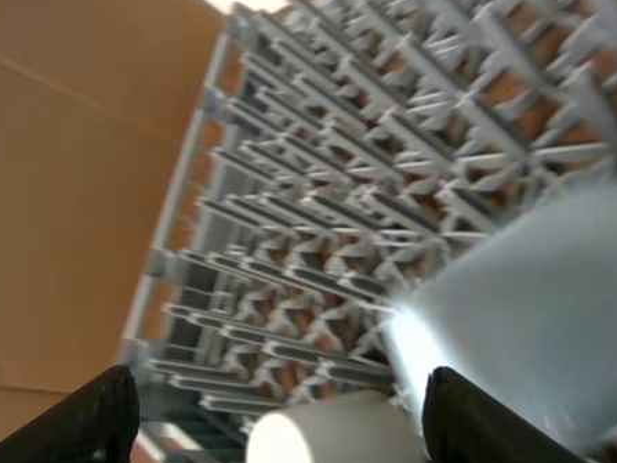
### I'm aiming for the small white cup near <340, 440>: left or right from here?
Right.

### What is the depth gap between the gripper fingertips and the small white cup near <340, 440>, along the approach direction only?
10.3 cm.

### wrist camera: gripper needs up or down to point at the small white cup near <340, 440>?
Down.

